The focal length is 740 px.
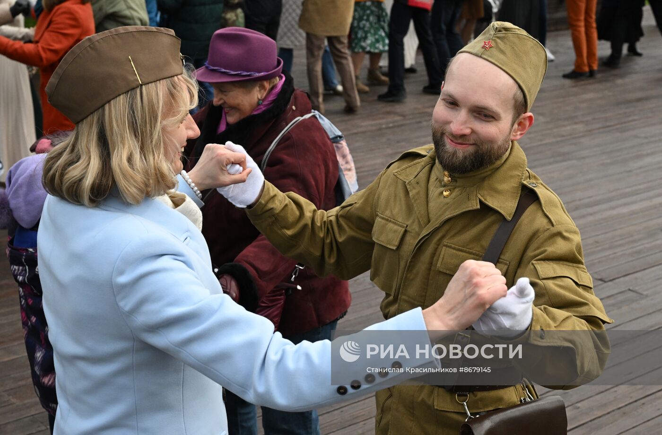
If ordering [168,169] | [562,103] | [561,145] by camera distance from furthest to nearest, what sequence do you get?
[562,103] → [561,145] → [168,169]

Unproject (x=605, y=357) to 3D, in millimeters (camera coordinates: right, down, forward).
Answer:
(616, 314, 1663)

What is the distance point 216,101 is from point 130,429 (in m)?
1.49

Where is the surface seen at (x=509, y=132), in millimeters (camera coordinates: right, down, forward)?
(434, -207, 1802)

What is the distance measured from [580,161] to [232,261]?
487cm

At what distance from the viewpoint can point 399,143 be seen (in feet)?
23.1

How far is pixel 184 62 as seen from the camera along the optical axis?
172 centimetres

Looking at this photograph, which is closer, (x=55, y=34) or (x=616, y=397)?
(x=616, y=397)

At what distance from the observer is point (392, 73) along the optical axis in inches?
328

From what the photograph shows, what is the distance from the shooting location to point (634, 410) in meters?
3.42

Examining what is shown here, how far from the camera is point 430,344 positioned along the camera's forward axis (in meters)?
1.37

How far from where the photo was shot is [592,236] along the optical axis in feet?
17.0

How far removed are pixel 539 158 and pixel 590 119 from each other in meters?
1.62

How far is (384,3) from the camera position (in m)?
8.77

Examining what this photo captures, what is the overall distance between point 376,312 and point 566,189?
8.38 ft

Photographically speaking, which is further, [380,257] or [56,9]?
[56,9]

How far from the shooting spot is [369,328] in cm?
144

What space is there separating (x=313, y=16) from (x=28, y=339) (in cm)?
539

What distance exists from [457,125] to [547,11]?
1138 cm

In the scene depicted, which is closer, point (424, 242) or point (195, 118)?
point (424, 242)

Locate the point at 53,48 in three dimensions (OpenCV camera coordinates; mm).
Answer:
(-1701, -1037, 4551)

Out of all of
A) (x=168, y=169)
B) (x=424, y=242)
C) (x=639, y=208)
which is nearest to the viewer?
(x=168, y=169)

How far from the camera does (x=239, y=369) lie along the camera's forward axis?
1389 millimetres
